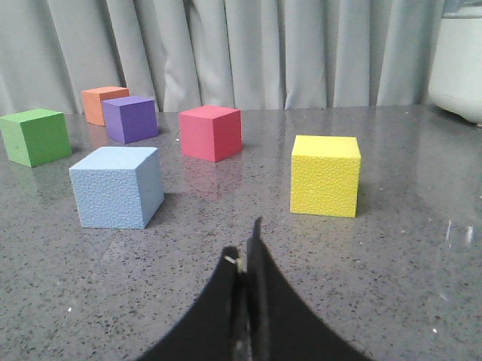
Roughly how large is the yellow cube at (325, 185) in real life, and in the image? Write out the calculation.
True size ≈ 7.9 cm
Edges: (324, 214), (327, 136)
Size in the image = √((327 − 324)² + (214 − 136)²) = 78 px
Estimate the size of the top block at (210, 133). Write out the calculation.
True size ≈ 8.3 cm
Edges: (181, 133), (241, 133)
Size in the image = 241 − 181 = 60 px
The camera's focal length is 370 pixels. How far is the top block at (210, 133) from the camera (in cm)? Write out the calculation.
Depth = focal length × true size / size in the image = 370 × 8.3 / 60 = 51.2 cm
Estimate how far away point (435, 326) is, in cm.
22.2
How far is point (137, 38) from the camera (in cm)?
72.4
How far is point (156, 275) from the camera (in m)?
0.274
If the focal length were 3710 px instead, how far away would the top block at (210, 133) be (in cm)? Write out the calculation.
Depth = focal length × true size / size in the image = 3710 × 8.3 / 60 = 513.2 cm
